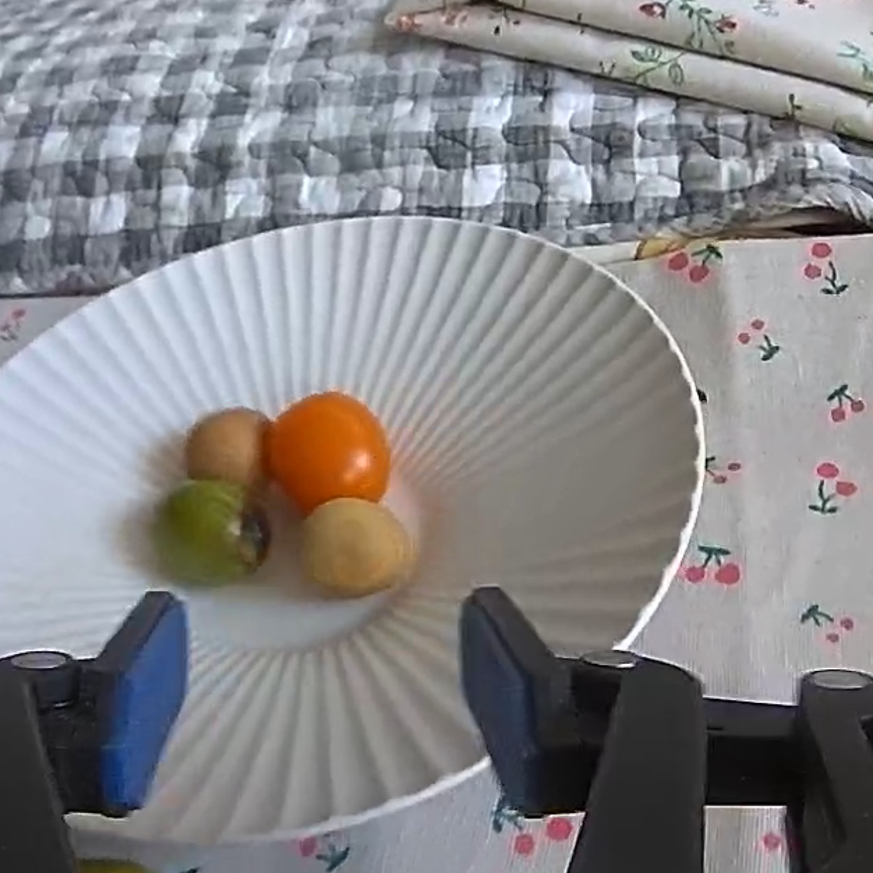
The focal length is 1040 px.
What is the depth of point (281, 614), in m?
0.264
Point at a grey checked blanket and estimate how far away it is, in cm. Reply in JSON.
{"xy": [80, 102], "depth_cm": 44.3}
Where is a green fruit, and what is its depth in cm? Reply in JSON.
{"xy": [211, 536], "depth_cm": 26.3}
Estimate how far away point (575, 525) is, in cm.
23.4
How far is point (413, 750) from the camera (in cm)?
19.0
